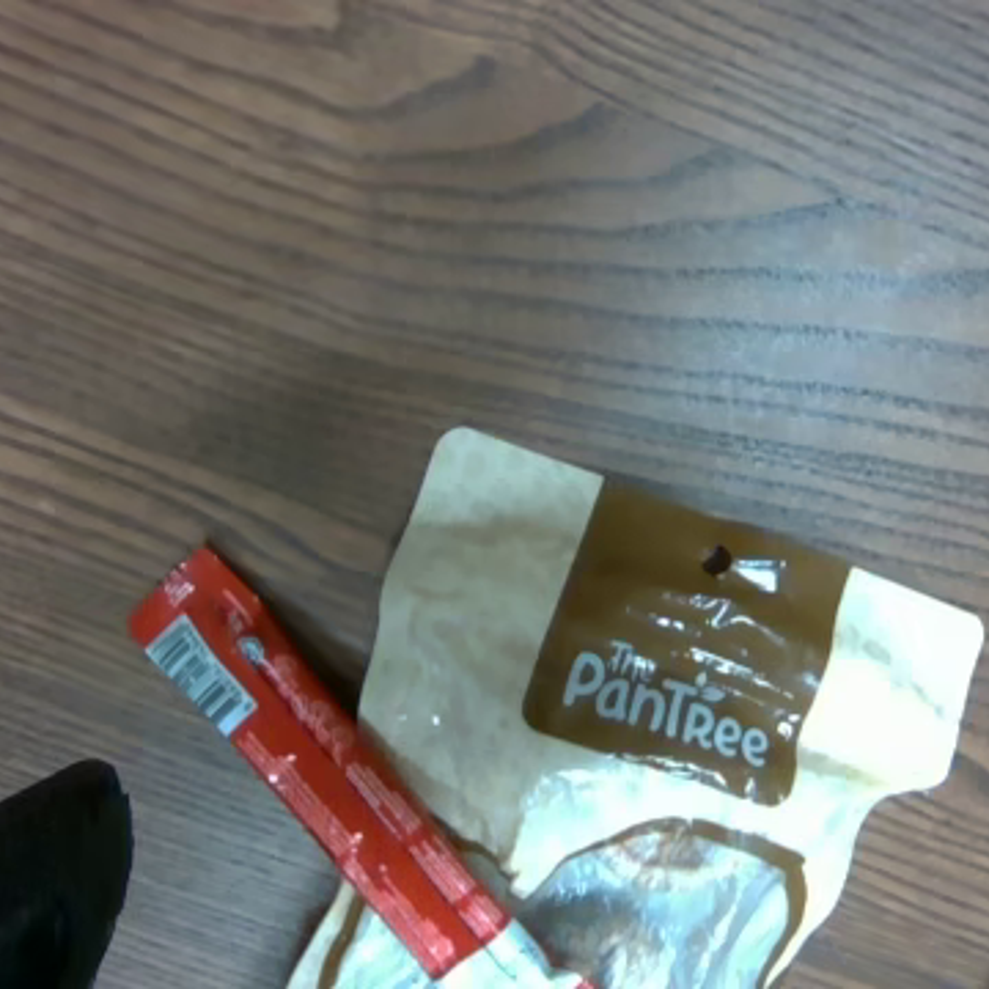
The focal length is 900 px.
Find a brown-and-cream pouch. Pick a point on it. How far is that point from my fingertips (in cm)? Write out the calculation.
Where the fingertips would meet: pixel (576, 813), depth ≈ 9.5 cm
Brown-and-cream pouch: pixel (657, 688), depth ≈ 22.0 cm
Forward = object depth - fingertip depth = 22.0 - 9.5 = 12.5 cm
Right of the fingertips ≈ 1.9 cm
Down from the fingertips ≈ 1.3 cm
Straight-line distance = √(forward² + right² + down²) = √(12.5² + 1.9² + 1.3²) = 12.7 cm
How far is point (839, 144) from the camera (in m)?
0.22
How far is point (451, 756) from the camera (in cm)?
22.6
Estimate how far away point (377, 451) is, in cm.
23.2
